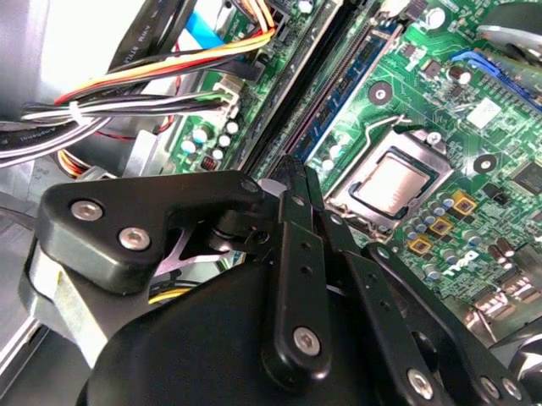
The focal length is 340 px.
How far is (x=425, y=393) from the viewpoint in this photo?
0.066 metres

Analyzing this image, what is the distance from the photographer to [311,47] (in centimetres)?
14.4

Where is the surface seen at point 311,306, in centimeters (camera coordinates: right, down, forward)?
(0.9, 2.4, 7.6)

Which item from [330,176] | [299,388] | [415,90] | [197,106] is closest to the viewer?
[299,388]

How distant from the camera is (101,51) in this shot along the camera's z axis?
0.595 feet

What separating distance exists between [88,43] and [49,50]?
0.024 m

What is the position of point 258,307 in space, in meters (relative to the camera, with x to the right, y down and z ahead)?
(-0.003, 0.025, 0.078)

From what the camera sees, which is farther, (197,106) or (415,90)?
(415,90)

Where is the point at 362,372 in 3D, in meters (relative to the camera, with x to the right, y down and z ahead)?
(0.021, 0.038, 0.074)

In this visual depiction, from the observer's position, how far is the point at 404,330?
8.2 centimetres

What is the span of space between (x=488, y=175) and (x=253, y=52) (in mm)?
148

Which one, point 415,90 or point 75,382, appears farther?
point 75,382

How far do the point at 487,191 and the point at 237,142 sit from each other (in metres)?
0.148

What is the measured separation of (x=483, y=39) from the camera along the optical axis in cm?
15.2

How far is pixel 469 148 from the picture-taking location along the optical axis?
182mm

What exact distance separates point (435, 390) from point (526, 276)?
198 mm

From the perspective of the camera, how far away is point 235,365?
0.205 feet

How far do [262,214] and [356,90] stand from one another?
8.8 centimetres

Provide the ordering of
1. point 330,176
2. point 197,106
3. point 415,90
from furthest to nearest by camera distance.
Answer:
point 330,176 → point 415,90 → point 197,106

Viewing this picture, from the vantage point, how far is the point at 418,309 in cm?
10.4

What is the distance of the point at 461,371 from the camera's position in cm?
8.5

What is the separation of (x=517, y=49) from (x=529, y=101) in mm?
49

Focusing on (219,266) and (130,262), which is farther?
(219,266)
